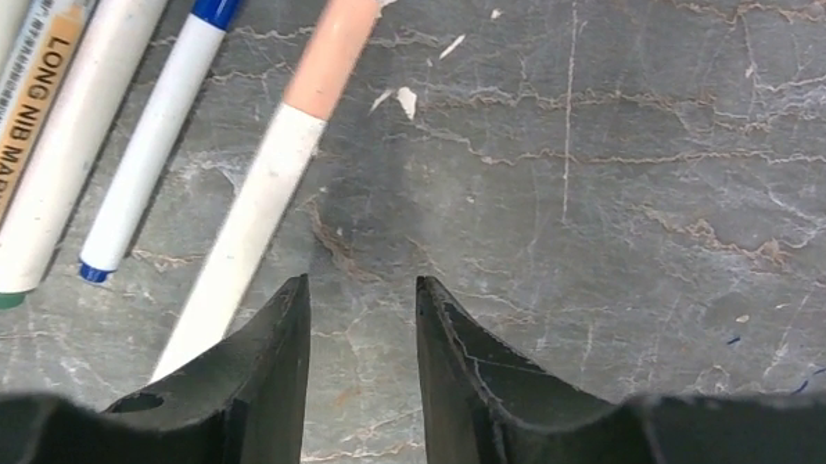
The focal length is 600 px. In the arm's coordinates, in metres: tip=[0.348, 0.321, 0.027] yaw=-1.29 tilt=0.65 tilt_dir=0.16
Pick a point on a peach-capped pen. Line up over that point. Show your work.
Peach-capped pen: pixel (265, 184)
Spot straight below the gripper: (358, 268)
Offset right in the picture ≈ -0.024 m
Offset up in the picture ≈ 0.026 m
Picture right, in the arm's axes = (cos(yaw), sin(yaw)) = (cos(-1.29), sin(-1.29)) = (0.277, -0.961)
Picture up, in the arm's axes = (-sin(yaw), cos(yaw)) = (0.961, 0.277)
Move = offset right × picture right + offset up × picture up = -0.024 × (0.277, -0.961) + 0.026 × (0.961, 0.277) = (0.018, 0.030) m
Target = tip + move = (0.348, 0.321) + (0.018, 0.030) = (0.366, 0.351) m
Length of the move = √(0.018² + 0.030²) = 0.035 m
Already lined up (within 0.02 m)? 0.035 ≥ 0.02, so no
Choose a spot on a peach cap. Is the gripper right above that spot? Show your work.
Peach cap: pixel (334, 45)
Spot straight below the gripper: (358, 268)
Offset right in the picture ≈ -0.006 m
Offset up in the picture ≈ 0.058 m
Picture right, in the arm's axes = (cos(yaw), sin(yaw)) = (cos(-1.29), sin(-1.29)) = (0.277, -0.961)
Picture up, in the arm's axes = (-sin(yaw), cos(yaw)) = (0.961, 0.277)
Move = offset right × picture right + offset up × picture up = -0.006 × (0.277, -0.961) + 0.058 × (0.961, 0.277) = (0.054, 0.022) m
Target = tip + move = (0.348, 0.321) + (0.054, 0.022) = (0.402, 0.343) m
Length of the move = √(0.054² + 0.022²) = 0.058 m
Lined up (within 0.02 m)? 0.058 ≥ 0.02, so no
